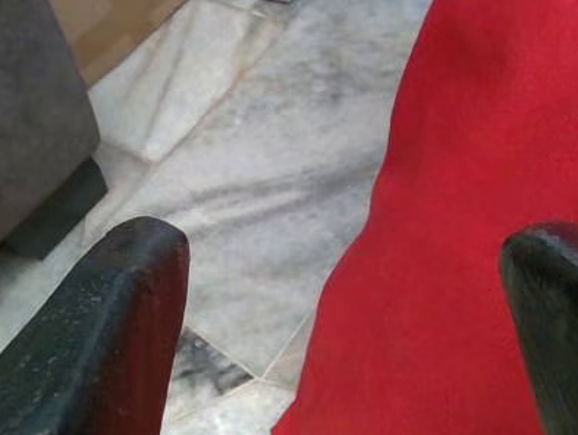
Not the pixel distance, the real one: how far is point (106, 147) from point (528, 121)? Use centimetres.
Roughly 65.5 cm.

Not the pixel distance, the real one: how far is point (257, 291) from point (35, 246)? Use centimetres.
Roughly 27.4 cm.

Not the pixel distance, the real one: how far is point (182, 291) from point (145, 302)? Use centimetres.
Roughly 2.4 cm.

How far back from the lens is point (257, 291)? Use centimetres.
Roughly 63.9 cm.

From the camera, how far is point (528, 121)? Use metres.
Roughly 0.252 m.

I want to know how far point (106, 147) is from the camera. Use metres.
Roughly 0.804 m.

